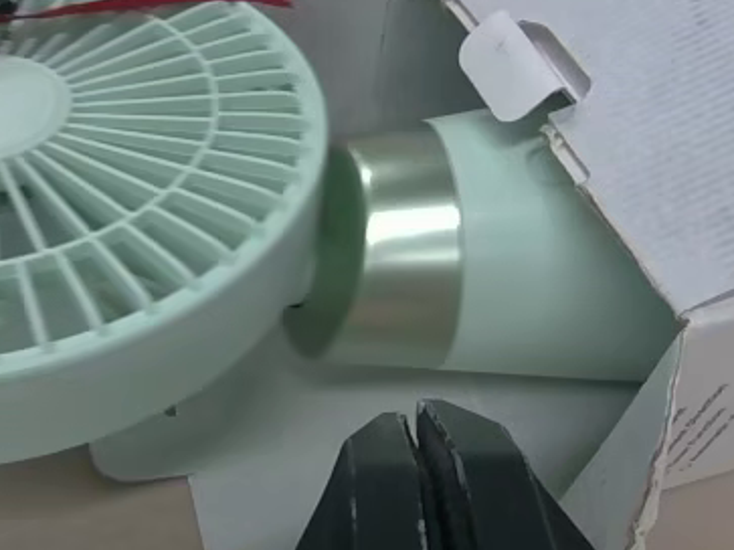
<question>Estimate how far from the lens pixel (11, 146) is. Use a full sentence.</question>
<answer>Seen from the camera, pixel (11, 146) lies at a depth of 14.5cm.</answer>
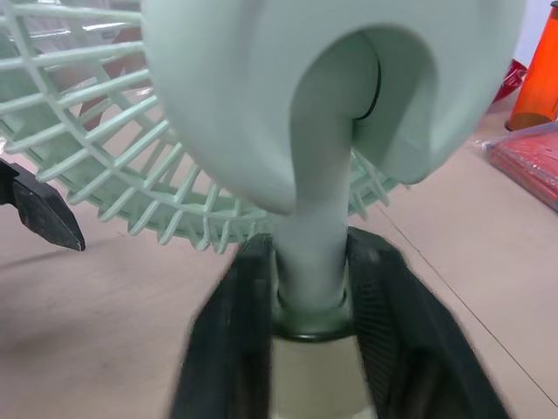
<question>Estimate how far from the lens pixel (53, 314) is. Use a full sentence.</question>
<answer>Seen from the camera, pixel (53, 314) lies at a depth of 22.0cm.</answer>
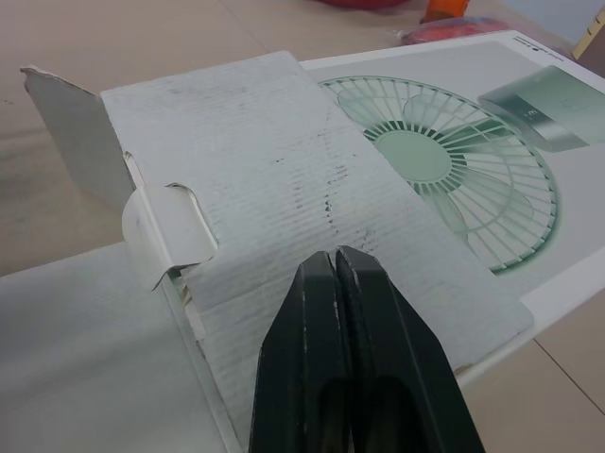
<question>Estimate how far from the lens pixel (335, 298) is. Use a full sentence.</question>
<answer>Seen from the camera, pixel (335, 298) lies at a depth of 7.5cm.</answer>
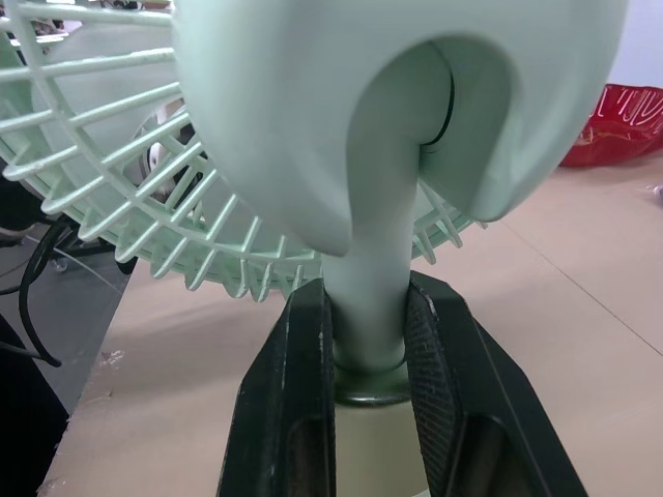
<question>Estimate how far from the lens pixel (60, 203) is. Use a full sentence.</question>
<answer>Seen from the camera, pixel (60, 203) lies at a depth of 7.8cm.</answer>
